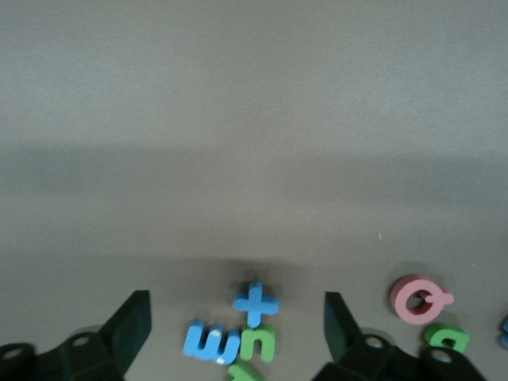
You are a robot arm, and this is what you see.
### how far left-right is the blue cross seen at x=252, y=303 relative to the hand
Right: 0.008 metres.

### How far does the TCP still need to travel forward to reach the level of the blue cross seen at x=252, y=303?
About 0.036 metres.

